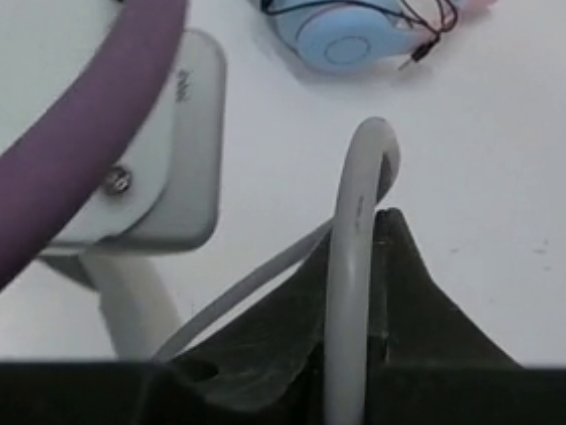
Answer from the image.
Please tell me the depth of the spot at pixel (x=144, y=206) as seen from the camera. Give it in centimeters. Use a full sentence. Looking through the camera, the spot at pixel (x=144, y=206) is about 13.9 centimeters away.
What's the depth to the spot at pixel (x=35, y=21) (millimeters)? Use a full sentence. Along the camera's viewing axis, the spot at pixel (x=35, y=21) is 132 millimeters out.
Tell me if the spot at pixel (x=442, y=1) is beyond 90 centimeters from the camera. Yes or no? no
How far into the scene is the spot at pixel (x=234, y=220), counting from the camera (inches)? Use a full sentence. The spot at pixel (x=234, y=220) has a depth from the camera of 21.1 inches.
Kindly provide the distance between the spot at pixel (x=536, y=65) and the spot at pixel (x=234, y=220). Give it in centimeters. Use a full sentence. The spot at pixel (x=536, y=65) and the spot at pixel (x=234, y=220) are 32.5 centimeters apart.
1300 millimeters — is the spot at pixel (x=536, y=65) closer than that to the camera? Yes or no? yes
